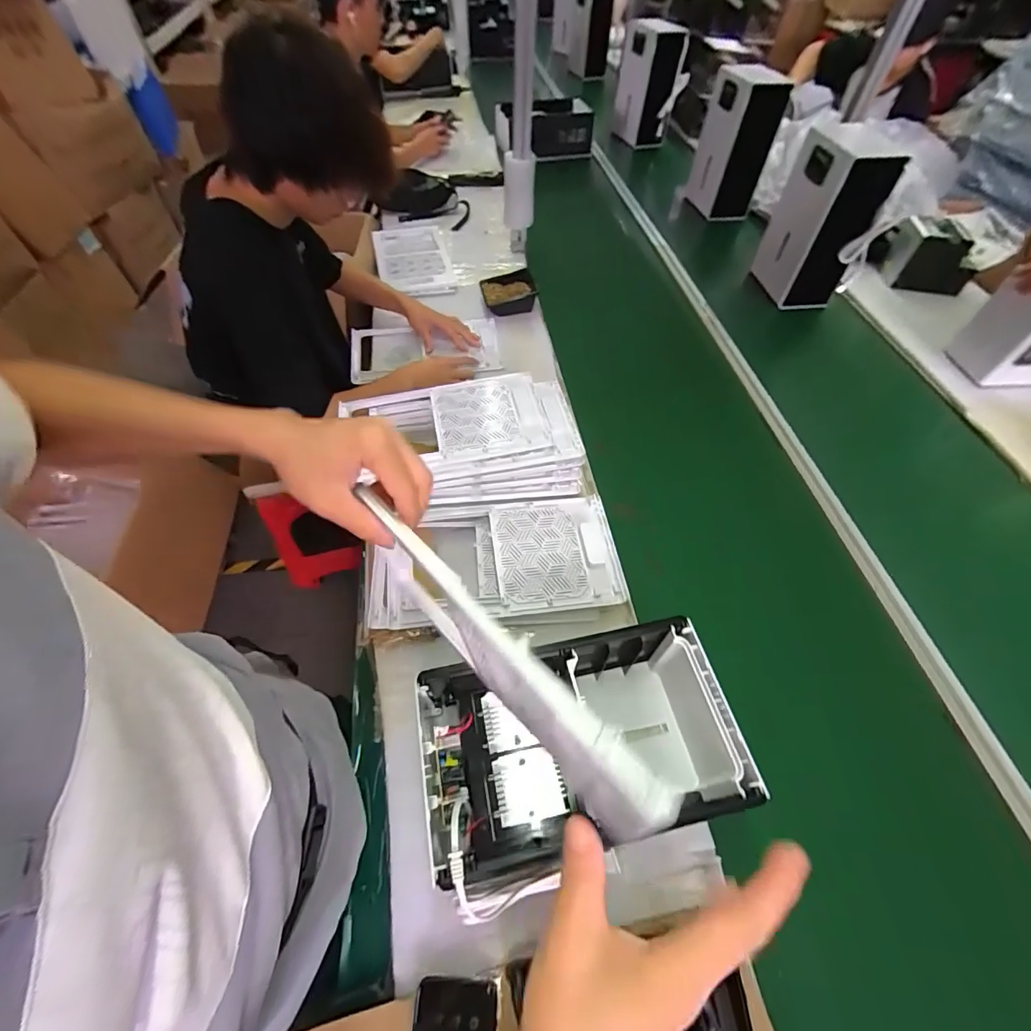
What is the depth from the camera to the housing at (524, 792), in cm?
56.4
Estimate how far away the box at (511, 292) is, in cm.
122.5
